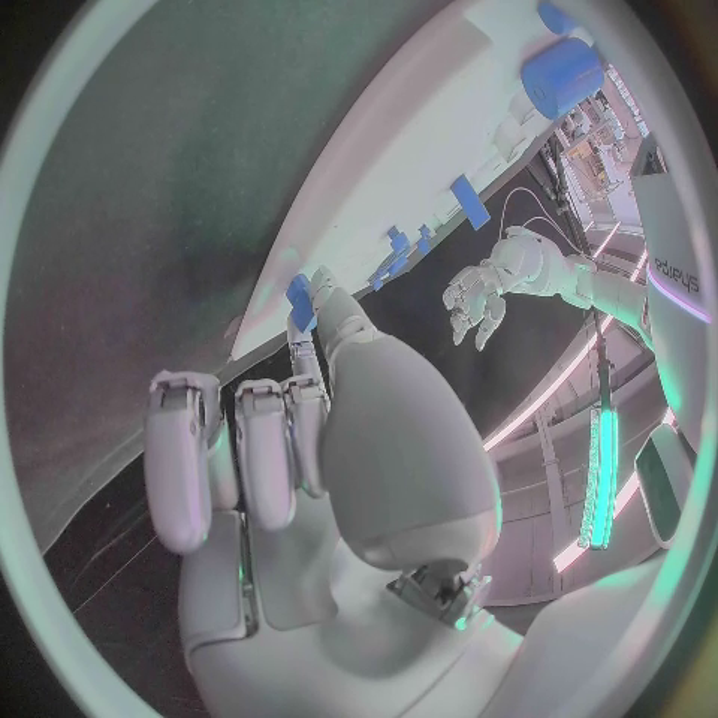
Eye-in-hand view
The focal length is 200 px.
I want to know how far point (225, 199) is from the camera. The camera is 53 mm from point (225, 199).
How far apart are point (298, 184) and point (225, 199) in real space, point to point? It comes to 32 mm.
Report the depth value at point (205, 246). Maybe 61 mm.
